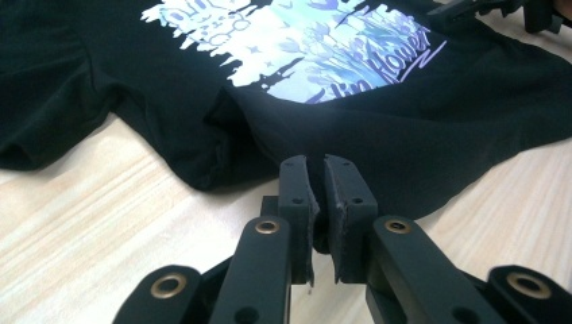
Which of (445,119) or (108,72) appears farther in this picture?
(445,119)

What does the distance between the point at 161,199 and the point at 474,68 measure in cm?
27.2

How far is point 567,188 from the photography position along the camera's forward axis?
20.9cm

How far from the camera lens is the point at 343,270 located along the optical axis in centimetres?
8.0

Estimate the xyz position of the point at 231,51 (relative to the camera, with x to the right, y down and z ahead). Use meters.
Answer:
(-0.044, -0.091, 0.241)

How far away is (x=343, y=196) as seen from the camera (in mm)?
81

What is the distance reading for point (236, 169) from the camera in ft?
0.569

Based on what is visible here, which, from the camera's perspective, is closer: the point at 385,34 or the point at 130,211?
the point at 130,211

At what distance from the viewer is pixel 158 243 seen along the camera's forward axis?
0.491 feet

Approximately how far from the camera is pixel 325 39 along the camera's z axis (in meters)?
0.269

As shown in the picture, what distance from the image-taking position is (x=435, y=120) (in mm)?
224

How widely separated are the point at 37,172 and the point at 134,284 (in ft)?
0.292

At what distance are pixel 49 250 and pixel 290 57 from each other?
8.14 inches

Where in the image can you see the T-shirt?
(378, 127)

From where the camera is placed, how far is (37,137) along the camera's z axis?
15.3cm

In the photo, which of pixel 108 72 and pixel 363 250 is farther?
pixel 108 72

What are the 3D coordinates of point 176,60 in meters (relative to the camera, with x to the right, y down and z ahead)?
(-0.085, -0.079, 0.226)

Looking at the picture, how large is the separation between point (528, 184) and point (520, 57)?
0.141 m
